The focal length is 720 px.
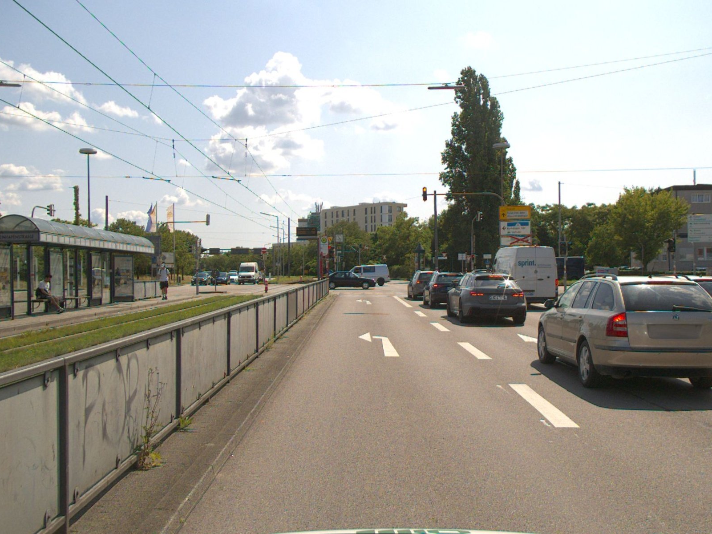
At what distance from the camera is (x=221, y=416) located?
7095 mm

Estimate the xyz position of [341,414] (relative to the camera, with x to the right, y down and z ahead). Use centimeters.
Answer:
(-15, 149, 763)

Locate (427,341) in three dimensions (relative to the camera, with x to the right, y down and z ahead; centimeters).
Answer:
(155, 153, 1553)

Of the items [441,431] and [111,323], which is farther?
[111,323]

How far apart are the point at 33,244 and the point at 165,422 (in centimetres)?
2133

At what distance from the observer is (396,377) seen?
33.8 feet

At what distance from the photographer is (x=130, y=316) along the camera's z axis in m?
25.0

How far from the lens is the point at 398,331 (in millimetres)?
17547

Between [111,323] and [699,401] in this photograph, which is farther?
[111,323]

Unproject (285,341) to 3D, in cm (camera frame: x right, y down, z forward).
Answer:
(-138, 139, 1404)

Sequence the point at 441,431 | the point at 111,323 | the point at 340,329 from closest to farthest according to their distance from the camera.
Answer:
the point at 441,431 < the point at 340,329 < the point at 111,323

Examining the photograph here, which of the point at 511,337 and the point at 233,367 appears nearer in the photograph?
the point at 233,367

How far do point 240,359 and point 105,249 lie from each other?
23.9 m

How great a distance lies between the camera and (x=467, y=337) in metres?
16.2

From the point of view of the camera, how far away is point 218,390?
8.24m

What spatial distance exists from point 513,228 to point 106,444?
44.9 m

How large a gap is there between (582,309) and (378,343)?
6.12m

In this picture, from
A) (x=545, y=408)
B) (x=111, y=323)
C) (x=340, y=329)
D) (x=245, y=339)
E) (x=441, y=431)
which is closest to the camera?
(x=441, y=431)

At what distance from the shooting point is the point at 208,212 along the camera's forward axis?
8034 cm

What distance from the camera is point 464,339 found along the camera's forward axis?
1571 centimetres

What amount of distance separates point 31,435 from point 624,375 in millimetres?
7495

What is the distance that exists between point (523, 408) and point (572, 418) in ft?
2.23

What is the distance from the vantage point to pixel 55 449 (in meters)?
3.80
